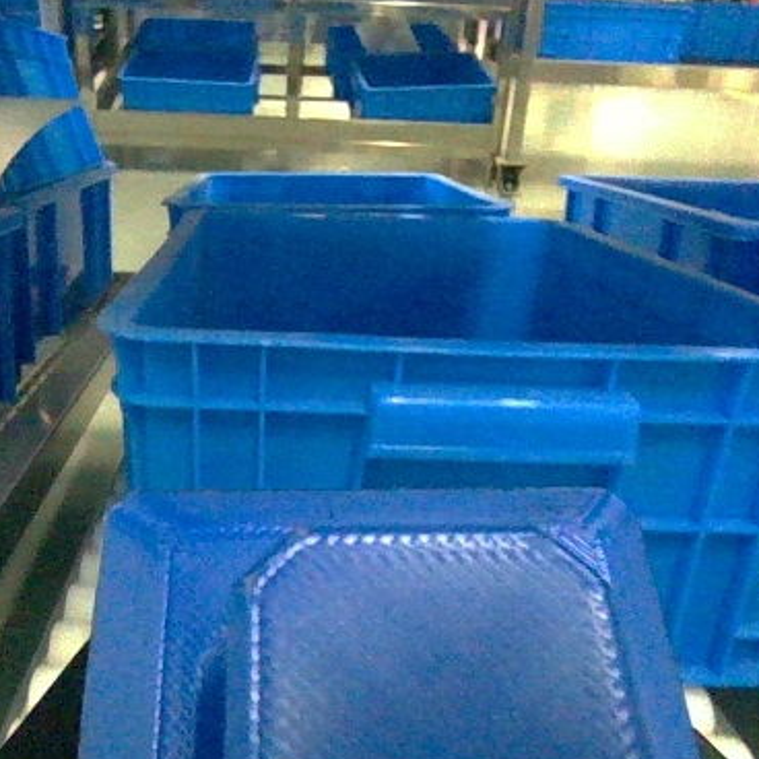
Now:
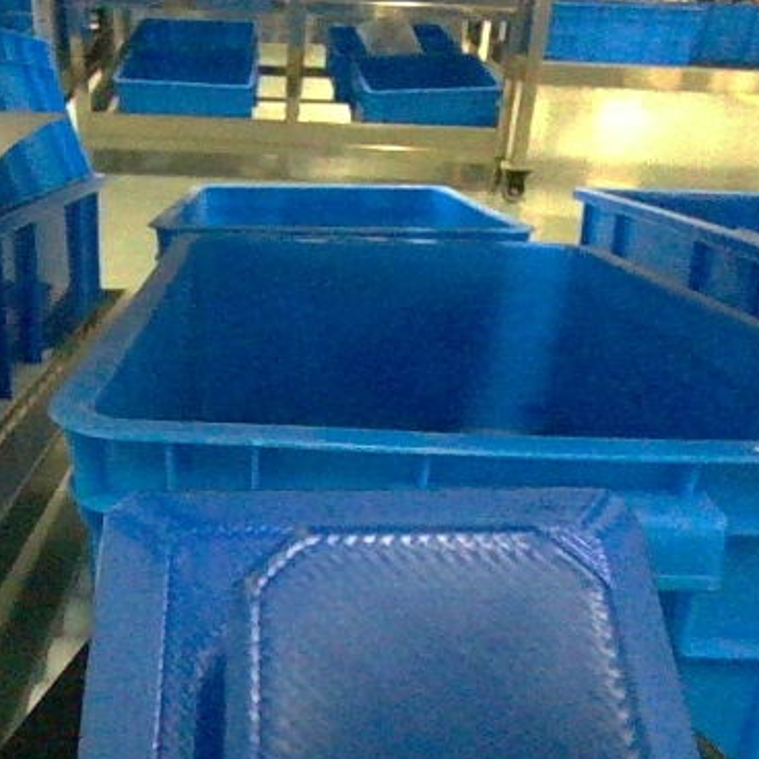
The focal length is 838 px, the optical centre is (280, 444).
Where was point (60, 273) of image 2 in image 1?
[76, 254]
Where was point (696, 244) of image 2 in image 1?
[665, 222]
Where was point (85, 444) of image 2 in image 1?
[126, 347]
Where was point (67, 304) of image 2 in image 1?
[80, 283]
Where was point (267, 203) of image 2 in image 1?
[269, 189]
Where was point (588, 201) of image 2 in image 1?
[571, 187]
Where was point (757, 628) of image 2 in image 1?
[674, 505]
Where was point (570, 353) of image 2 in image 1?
[546, 318]
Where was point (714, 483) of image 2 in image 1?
[632, 379]
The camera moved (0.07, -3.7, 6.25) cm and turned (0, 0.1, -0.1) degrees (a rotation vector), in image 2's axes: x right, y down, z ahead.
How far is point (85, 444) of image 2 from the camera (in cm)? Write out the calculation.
In image 1: (126, 347)
Lens distortion: small
Corrected for the turn = (126, 347) rotated by (0, -0.1, 0.1) degrees = (125, 347)
Parallax in y = 347 - 444 = -97 px
Pixels from centre = 347 - 444 = -97 px
Depth = (focal length * move down - pixels from centre * move ahead) / parallax = (838 * (-3.7) - (-97) * 6.25) / (-97) = (-3100.6 - (-606.25)) / (-97) = -2494.35 / (-97) = 25.7 cm
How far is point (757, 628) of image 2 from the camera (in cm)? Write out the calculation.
In image 1: (674, 505)
Lens distortion: small
Corrected for the turn = (674, 505) rotated by (0, -0.1, 0.1) degrees = (672, 506)
Parallax in y = 506 - 628 = -122 px
Pixels from centre = 506 - 444 = 62 px
Depth = (focal length * move down - pixels from centre * move ahead) / parallax = (838 * (-3.7) - 62 * 6.25) / (-122) = (-3100.6 - 387.5) / (-122) = -3488.1 / (-122) = 28.6 cm
